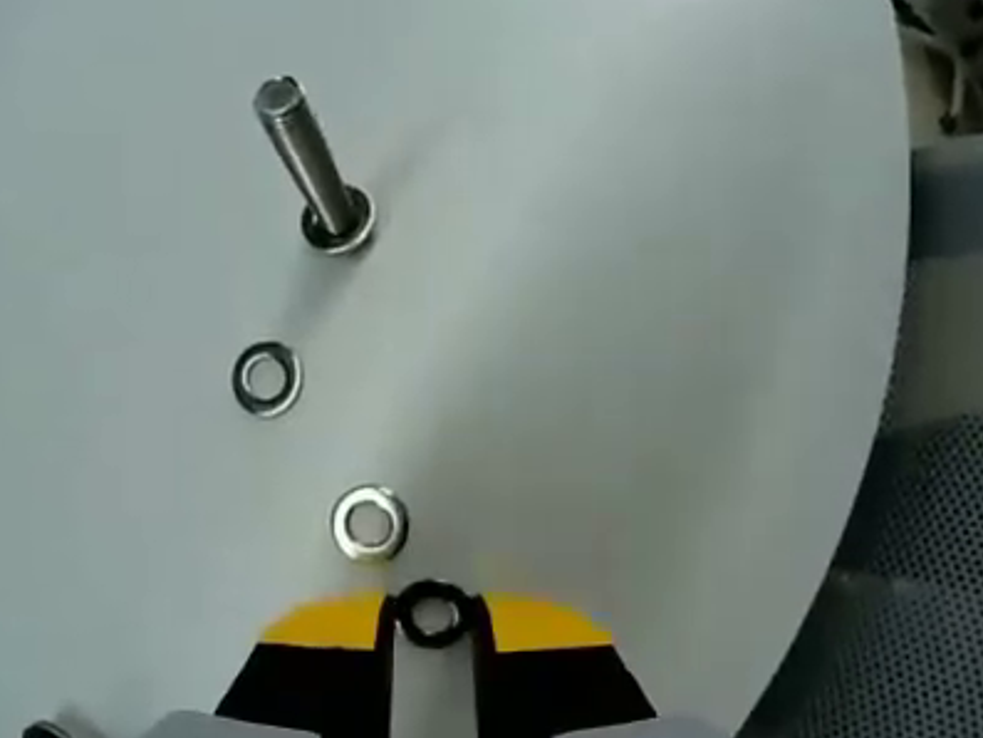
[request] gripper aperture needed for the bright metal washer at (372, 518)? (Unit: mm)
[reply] 20 millimetres.
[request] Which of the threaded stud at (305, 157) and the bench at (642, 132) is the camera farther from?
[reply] The bench.
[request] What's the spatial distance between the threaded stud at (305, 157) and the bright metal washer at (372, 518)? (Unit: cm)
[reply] 8.7 centimetres.
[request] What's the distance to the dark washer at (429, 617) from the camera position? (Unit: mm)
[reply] 124 millimetres.
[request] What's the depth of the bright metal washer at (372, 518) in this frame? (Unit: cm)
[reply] 12.9 centimetres.
